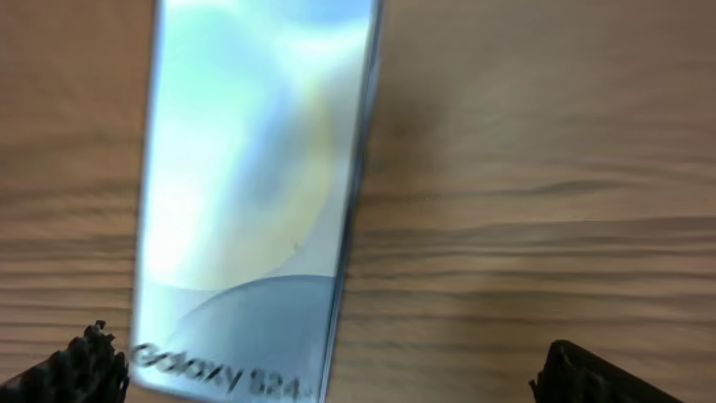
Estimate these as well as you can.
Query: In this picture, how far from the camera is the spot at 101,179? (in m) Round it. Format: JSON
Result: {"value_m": 0.16}
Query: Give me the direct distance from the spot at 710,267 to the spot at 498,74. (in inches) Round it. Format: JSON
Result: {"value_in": 4}
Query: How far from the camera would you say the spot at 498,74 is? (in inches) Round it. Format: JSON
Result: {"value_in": 6}
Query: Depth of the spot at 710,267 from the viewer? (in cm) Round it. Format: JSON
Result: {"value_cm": 14}
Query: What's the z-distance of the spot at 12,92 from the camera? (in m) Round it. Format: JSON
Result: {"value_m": 0.16}
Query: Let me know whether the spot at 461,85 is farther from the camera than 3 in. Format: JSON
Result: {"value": true}
